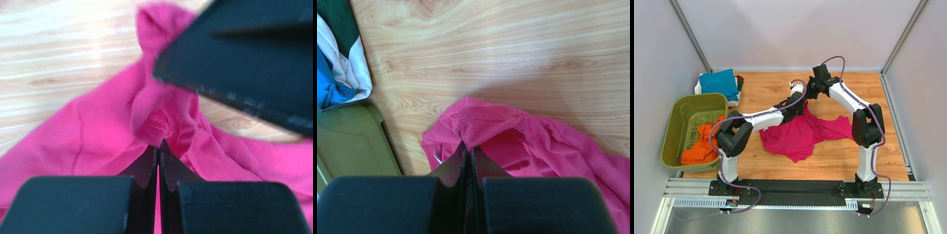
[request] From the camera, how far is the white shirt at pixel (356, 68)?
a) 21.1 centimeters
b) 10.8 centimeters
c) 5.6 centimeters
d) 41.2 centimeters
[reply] d) 41.2 centimeters
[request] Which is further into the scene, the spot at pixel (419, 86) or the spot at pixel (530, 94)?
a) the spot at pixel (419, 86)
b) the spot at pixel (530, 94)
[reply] a) the spot at pixel (419, 86)
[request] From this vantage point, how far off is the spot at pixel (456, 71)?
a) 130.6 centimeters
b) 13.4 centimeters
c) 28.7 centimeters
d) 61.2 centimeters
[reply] c) 28.7 centimeters
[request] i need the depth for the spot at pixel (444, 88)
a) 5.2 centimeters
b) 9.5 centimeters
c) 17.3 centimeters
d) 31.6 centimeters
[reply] d) 31.6 centimeters
